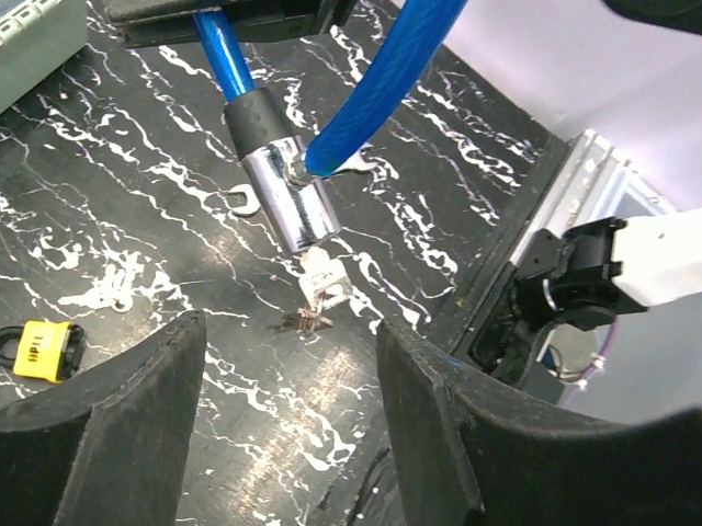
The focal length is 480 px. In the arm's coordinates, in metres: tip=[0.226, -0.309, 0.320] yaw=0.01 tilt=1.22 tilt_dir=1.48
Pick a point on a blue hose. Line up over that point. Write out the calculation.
Blue hose: at (406, 49)
Spot straight below the gripper: (203, 393)
Offset right in the picture ≈ 0.012 m
Offset up in the picture ≈ 0.053 m
Picture right, in the arm's axes = (cos(yaw), sin(yaw)) = (cos(0.01), sin(0.01)) = (1.000, 0.010)
Picture up, in the arm's axes = (-sin(yaw), cos(yaw)) = (-0.010, 1.000)
Move = offset right × picture right + offset up × picture up = 0.012 × (1.000, 0.010) + 0.053 × (-0.010, 1.000) = (0.011, 0.053) m
Goal = tip + move = (0.226, -0.309) + (0.011, 0.053) = (0.237, -0.256) m
Distance to move = √(0.011² + 0.053²) = 0.054 m
Already lined up (within 0.02 m)? 0.054 ≥ 0.02, so no
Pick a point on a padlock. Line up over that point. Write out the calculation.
Padlock: at (51, 342)
Spot straight below the gripper: (203, 393)
Offset right in the picture ≈ -0.127 m
Offset up in the picture ≈ 0.035 m
Picture right, in the arm's axes = (cos(yaw), sin(yaw)) = (cos(0.01), sin(0.01)) = (1.000, 0.010)
Picture up, in the arm's axes = (-sin(yaw), cos(yaw)) = (-0.010, 1.000)
Move = offset right × picture right + offset up × picture up = -0.127 × (1.000, 0.010) + 0.035 × (-0.010, 1.000) = (-0.127, 0.034) m
Goal = tip + move = (0.226, -0.309) + (-0.127, 0.034) = (0.099, -0.275) m
Distance to move = √((-0.127)² + 0.034²) = 0.131 m
Already lined up (within 0.02 m)? 0.131 ≥ 0.02, so no
